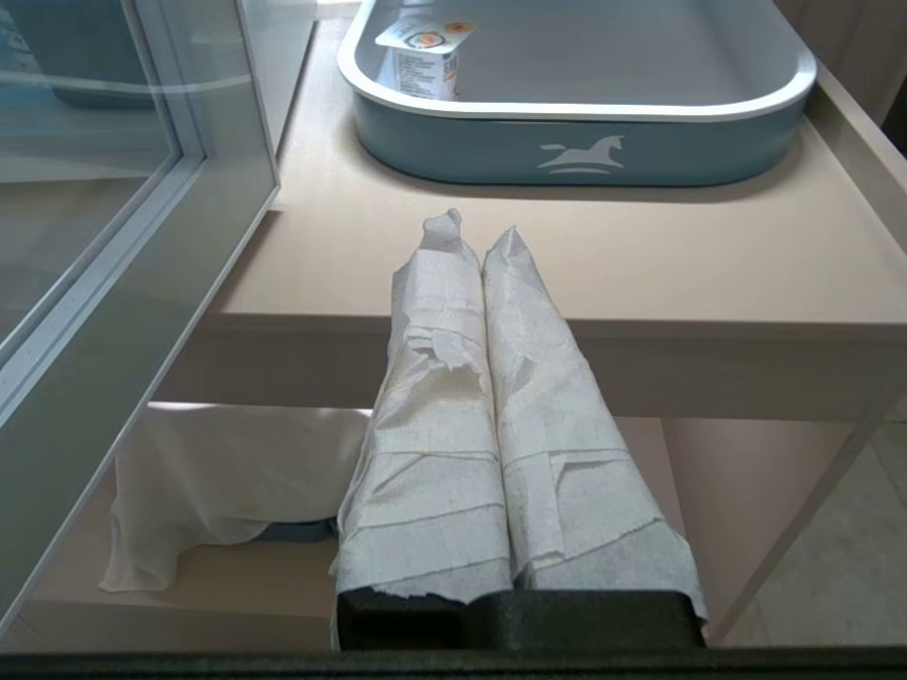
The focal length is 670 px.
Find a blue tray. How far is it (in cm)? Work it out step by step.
Pixel: (583, 141)
Edges: (338, 66), (815, 66)
Size in the image = 815 − 338 = 477 px
Physical size ≈ 34.0 cm
Distance = focal length × physical size / size in the image = 670 × 34.0 / 477 = 47.8 cm
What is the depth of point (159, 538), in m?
0.773
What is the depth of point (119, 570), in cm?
78.8
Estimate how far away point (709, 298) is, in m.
0.388
